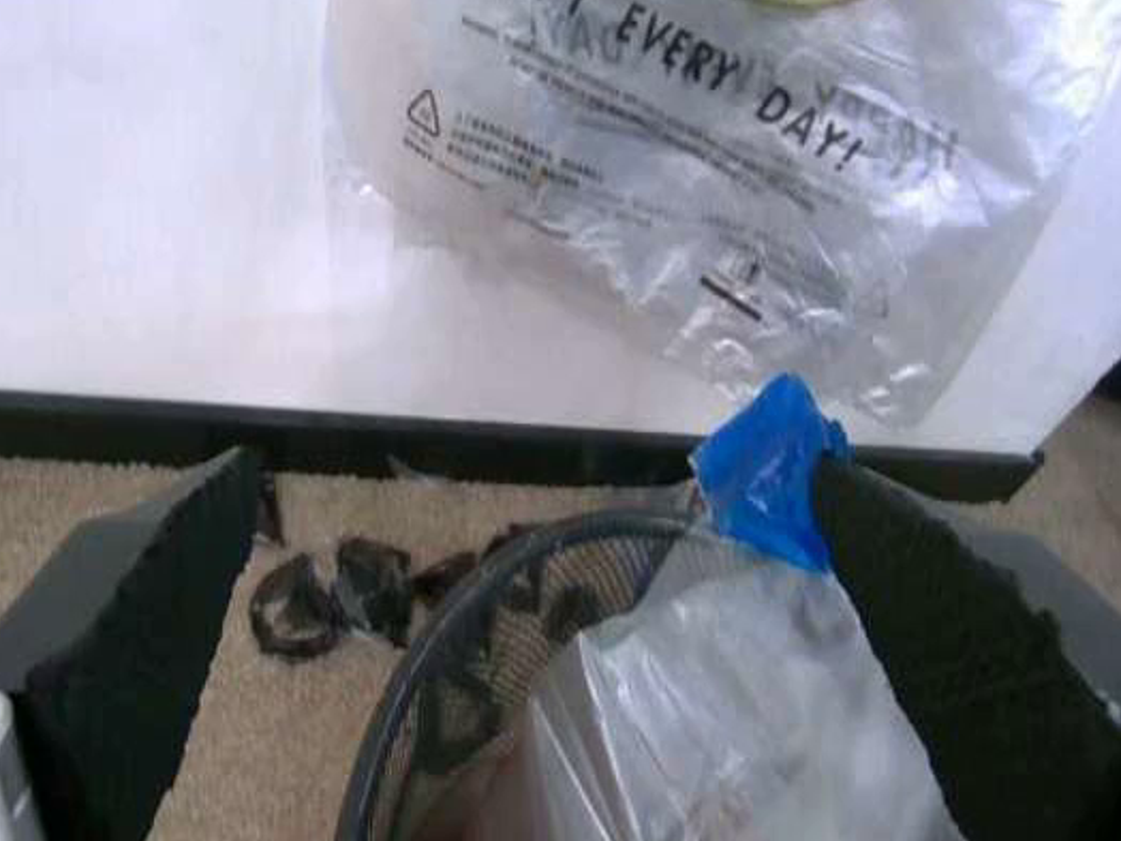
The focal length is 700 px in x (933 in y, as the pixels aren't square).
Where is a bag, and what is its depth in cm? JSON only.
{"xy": [801, 155], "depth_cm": 35.0}
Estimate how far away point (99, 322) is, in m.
0.445
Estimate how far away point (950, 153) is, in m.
0.330
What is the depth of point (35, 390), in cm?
47.3
